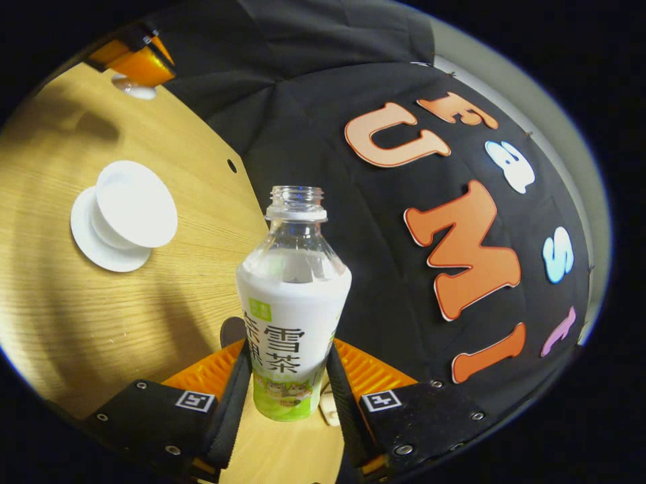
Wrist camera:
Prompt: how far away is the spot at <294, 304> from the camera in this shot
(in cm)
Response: 7.8

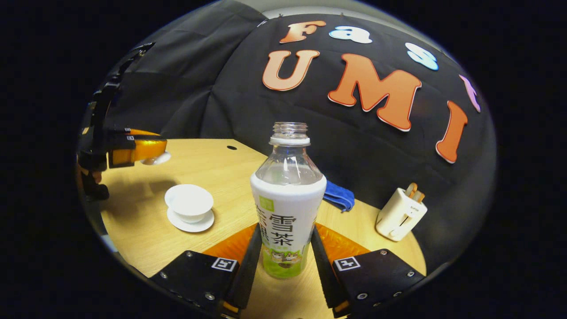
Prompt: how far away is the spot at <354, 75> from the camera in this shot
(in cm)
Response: 39.4

